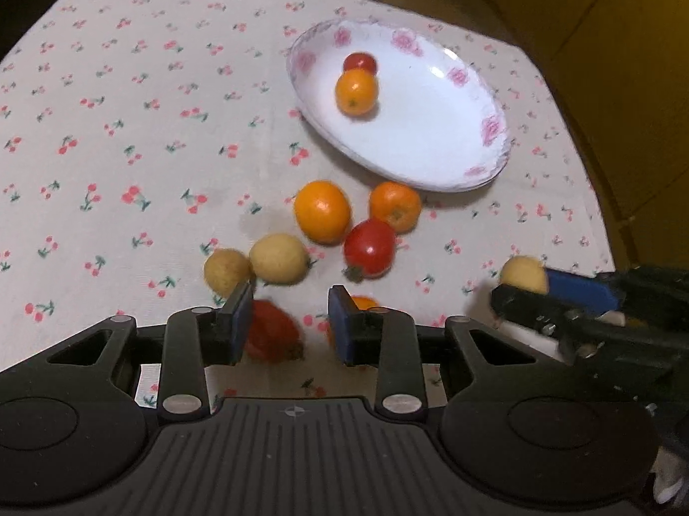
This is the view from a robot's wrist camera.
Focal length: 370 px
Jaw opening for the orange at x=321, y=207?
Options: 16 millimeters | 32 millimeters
32 millimeters
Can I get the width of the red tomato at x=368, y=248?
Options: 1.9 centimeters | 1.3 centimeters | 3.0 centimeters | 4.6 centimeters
3.0 centimeters
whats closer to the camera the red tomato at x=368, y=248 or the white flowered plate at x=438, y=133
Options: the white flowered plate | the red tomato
the red tomato
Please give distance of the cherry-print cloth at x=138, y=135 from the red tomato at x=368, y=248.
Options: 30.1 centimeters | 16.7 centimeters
16.7 centimeters
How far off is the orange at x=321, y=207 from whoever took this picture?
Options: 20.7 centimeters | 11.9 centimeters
20.7 centimeters
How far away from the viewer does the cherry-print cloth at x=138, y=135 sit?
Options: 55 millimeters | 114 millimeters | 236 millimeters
236 millimeters
